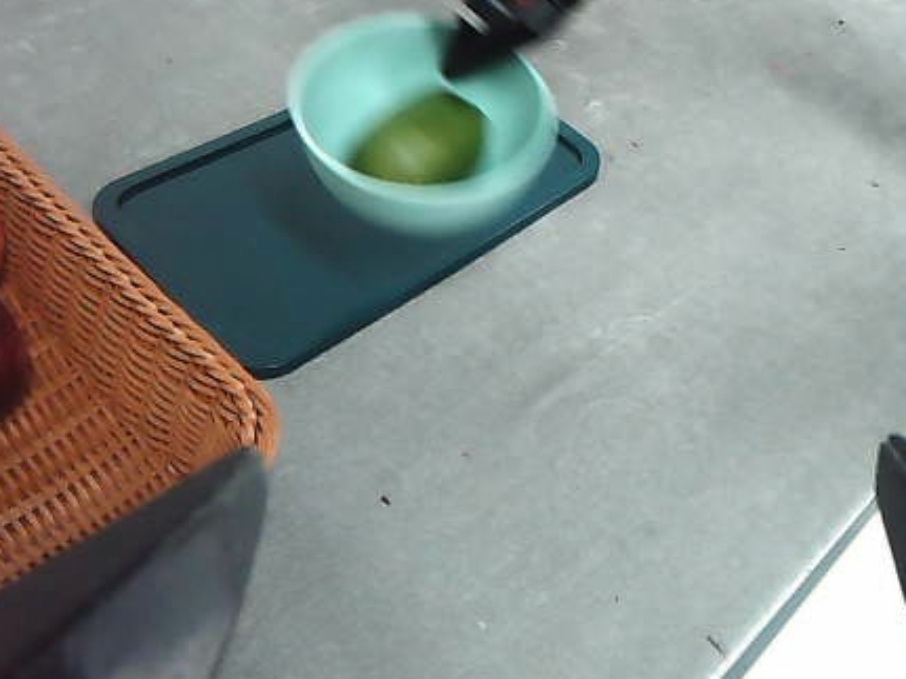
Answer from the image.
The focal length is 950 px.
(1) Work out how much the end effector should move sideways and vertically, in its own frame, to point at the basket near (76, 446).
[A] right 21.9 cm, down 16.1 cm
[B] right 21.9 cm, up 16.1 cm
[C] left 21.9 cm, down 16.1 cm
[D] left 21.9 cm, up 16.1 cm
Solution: C
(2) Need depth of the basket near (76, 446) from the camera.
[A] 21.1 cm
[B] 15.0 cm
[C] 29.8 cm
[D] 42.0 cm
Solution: D
